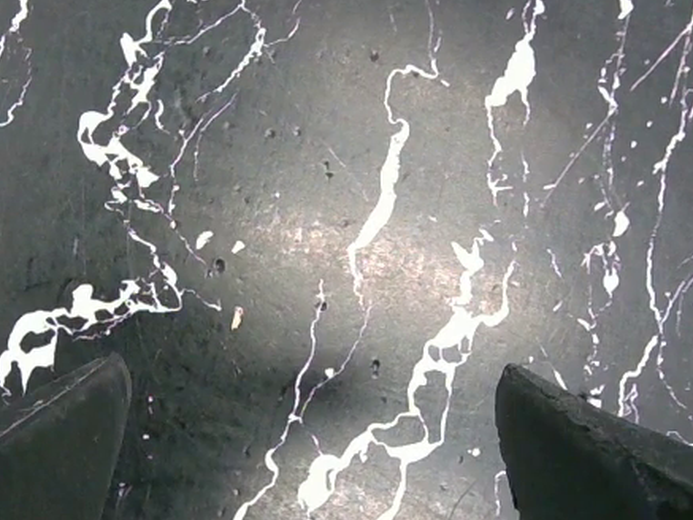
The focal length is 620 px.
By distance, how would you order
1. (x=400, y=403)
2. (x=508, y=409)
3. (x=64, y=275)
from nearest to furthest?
1. (x=508, y=409)
2. (x=64, y=275)
3. (x=400, y=403)

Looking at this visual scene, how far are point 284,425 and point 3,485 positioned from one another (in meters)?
0.128

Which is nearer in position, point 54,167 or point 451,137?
point 54,167

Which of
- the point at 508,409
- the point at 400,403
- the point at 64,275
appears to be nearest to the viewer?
the point at 508,409

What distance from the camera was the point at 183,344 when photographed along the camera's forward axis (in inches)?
8.04

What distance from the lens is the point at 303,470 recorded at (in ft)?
0.688

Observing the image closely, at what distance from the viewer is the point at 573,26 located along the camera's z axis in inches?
9.44

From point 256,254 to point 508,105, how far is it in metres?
0.107

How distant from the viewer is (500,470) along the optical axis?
0.736 feet

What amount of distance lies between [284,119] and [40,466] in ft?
0.479

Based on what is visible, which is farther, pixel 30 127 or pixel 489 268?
pixel 489 268

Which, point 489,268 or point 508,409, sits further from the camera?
point 489,268

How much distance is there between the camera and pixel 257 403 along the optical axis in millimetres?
208

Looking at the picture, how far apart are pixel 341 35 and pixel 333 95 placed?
0.85 inches

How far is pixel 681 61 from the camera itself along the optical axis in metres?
0.248

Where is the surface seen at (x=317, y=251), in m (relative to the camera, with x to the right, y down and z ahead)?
(-0.010, -0.003, 0.215)

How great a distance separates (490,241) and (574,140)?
0.051m

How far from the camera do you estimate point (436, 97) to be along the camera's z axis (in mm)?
227

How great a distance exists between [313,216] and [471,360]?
7.7cm

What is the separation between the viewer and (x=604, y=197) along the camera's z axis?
239mm

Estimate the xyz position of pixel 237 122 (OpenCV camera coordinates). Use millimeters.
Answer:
(-37, -46, 212)

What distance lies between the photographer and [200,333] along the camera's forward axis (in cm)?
20.6

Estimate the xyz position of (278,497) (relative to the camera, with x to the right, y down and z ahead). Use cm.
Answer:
(-2.3, 8.1, 20.8)
